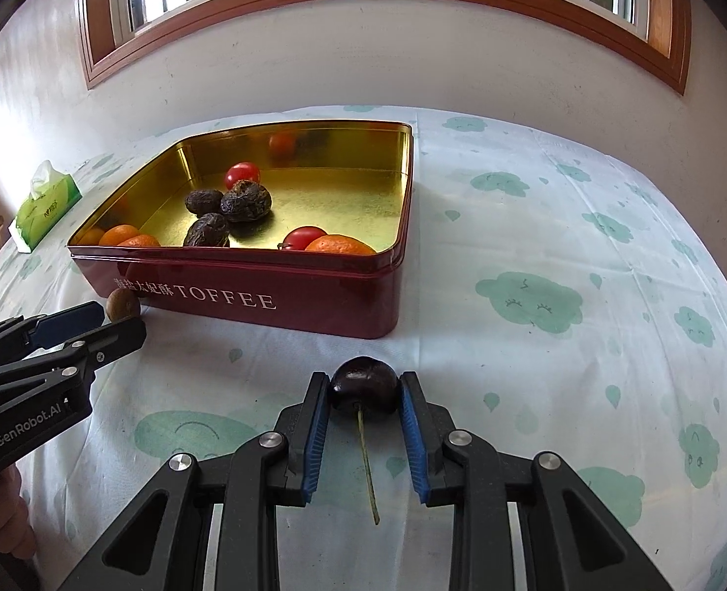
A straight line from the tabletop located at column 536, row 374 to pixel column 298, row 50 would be 64 centimetres long.
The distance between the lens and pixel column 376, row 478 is 10 centimetres.
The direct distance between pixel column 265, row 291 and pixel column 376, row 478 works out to 9 centimetres.
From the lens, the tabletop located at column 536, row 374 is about 13 centimetres away.
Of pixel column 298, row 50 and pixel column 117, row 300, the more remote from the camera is pixel column 298, row 50.
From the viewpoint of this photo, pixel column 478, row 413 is 12 centimetres away.
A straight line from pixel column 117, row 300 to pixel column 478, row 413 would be 20 centimetres long.
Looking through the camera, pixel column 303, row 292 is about 13 centimetres away.
